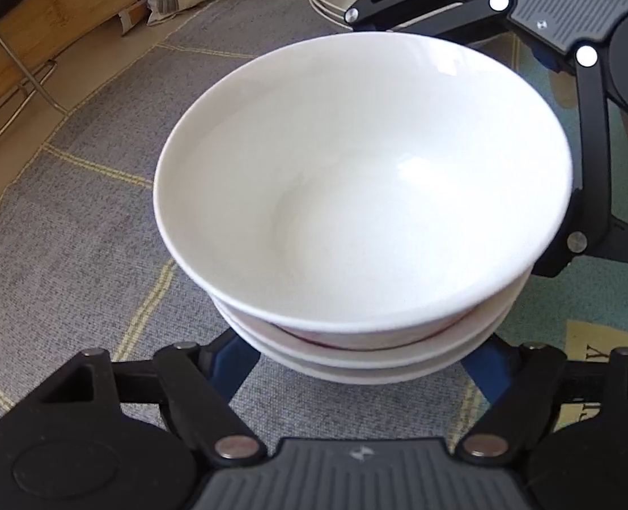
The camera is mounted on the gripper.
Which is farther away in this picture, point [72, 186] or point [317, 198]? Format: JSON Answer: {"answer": "point [72, 186]"}
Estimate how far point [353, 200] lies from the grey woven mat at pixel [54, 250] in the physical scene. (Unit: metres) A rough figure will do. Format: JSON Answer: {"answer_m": 0.18}
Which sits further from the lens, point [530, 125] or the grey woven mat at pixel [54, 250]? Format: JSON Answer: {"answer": "grey woven mat at pixel [54, 250]"}
